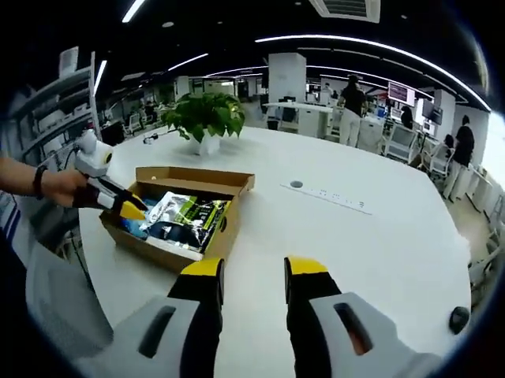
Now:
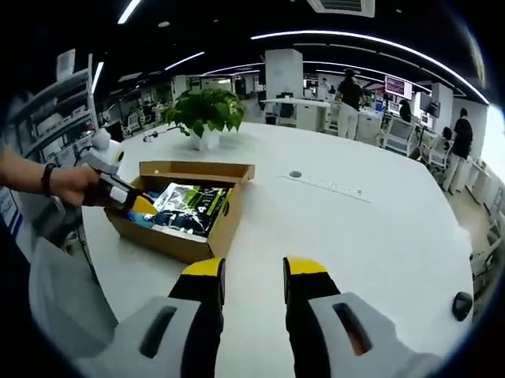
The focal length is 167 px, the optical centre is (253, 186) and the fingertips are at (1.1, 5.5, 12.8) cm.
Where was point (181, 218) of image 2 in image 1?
[176, 231]
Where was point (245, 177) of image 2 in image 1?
[245, 188]
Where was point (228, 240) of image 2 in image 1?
[225, 254]
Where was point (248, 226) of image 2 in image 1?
[246, 238]
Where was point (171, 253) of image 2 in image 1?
[167, 265]
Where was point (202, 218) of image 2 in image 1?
[198, 232]
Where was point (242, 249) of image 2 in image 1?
[240, 261]
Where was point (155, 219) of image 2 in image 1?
[150, 230]
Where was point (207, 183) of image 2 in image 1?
[205, 194]
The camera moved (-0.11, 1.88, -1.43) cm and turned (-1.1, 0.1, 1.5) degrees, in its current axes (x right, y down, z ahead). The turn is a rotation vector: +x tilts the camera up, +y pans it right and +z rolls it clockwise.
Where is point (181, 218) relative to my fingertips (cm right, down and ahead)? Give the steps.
Match in image 1: (176, 231)
Lens distortion: too large to triangulate
Depth by eye ≈ 27.5 cm
Right of the camera ≈ -12.9 cm
Down from the camera ≈ 5.8 cm
From the fingertips = (right, down, depth) - fingertips = (-12.9, 5.8, 27.5) - (1.1, 5.5, 12.8) = (-14.0, 0.3, 14.7) cm
Would the fingertips close on that exact spot? no
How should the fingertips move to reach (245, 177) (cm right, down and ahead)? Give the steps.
Match in image 1: (245, 188)
Lens distortion: small
Corrected for the turn = (245, 188) rotated by (1.1, -0.1, -1.5) degrees = (245, 185)
Shift in y = 185 - 177 = 8 px, too small to triangulate
Depth by eye ≈ 37.1 cm
Right of the camera = (x - centre x) * depth / focal length = (245 - 253) * 37.1 / 167 = -1.8 cm
Down from the camera = (y - centre y) * depth / focal length = (177 - 186) * 37.1 / 167 = -2.0 cm
From the fingertips = (right, down, depth) - fingertips = (-1.8, -2.0, 37.1) - (1.1, 5.5, 12.8) = (-2.9, -7.5, 24.3) cm
Would the fingertips close on that exact spot? no
